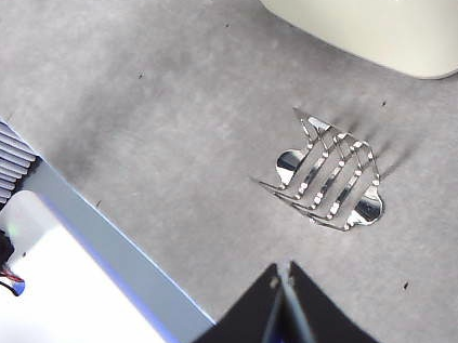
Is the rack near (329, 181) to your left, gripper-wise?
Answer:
No.
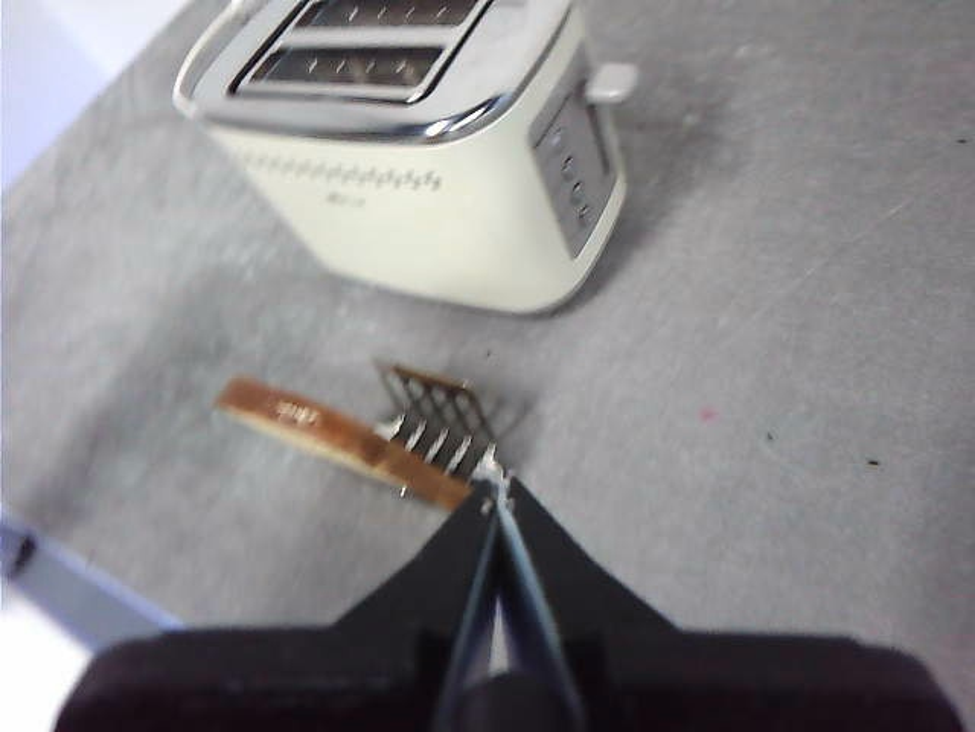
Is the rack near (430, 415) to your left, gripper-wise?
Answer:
Yes.
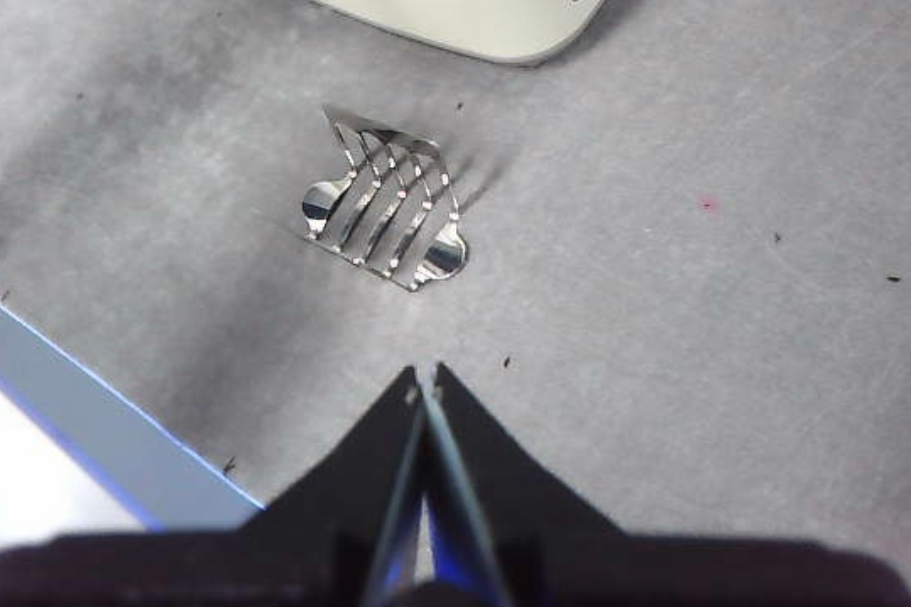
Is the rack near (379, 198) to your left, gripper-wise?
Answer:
Yes.
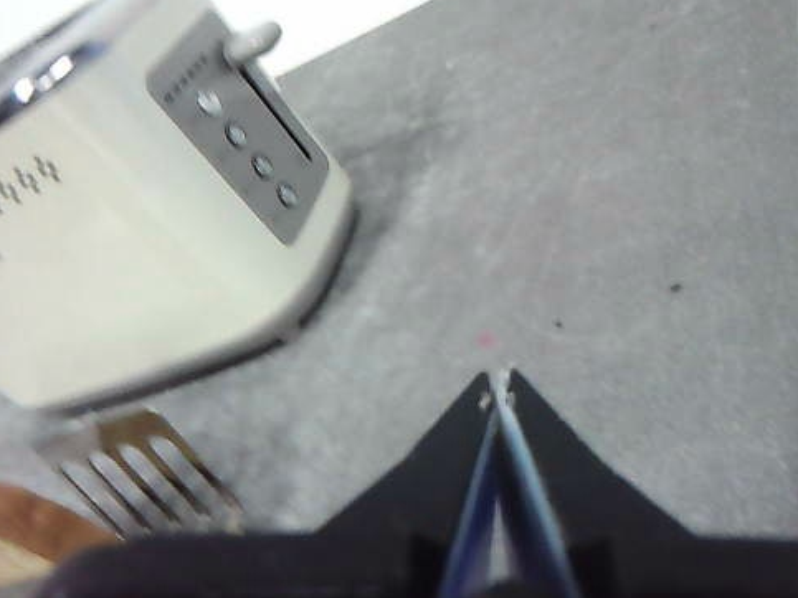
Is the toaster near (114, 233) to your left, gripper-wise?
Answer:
Yes.
